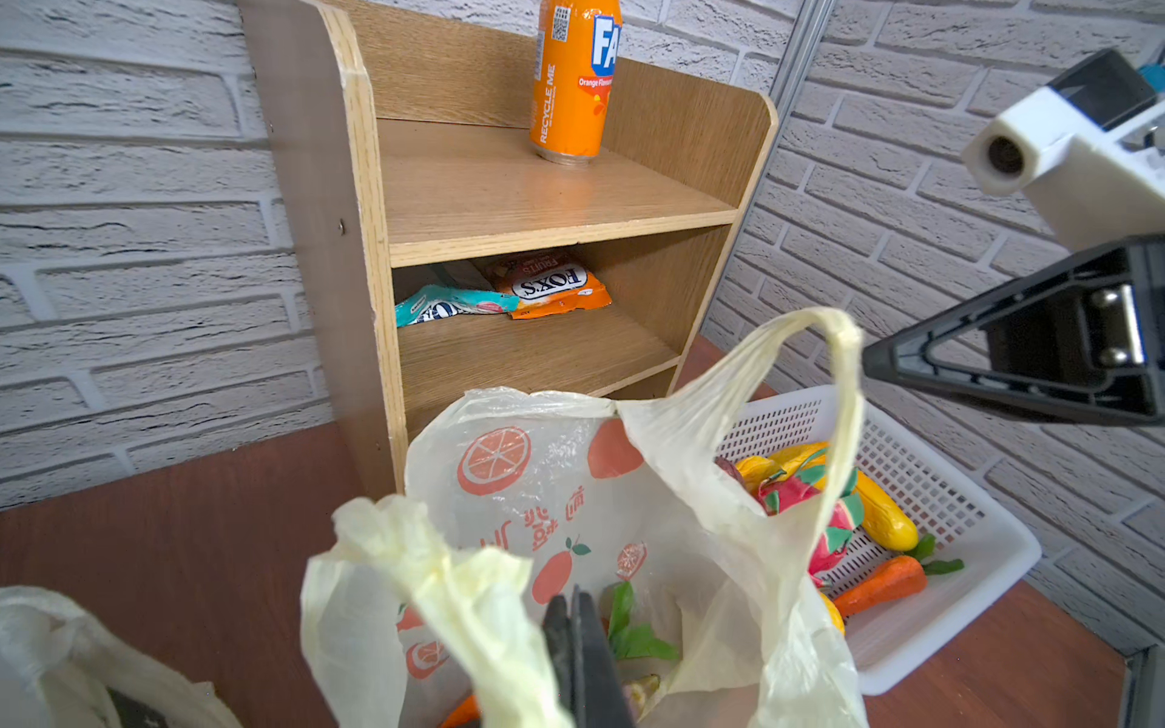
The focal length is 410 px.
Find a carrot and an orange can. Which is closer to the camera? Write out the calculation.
Carrot: pixel (895, 580), depth ~ 45.3 cm
Orange can: pixel (580, 26), depth ~ 30.7 cm
Comparison: 30.7 < 45.3
Closer: orange can
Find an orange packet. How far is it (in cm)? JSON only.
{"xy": [556, 286], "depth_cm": 48.2}
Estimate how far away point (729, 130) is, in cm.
35.4
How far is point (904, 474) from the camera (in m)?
0.534
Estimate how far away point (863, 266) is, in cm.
64.7
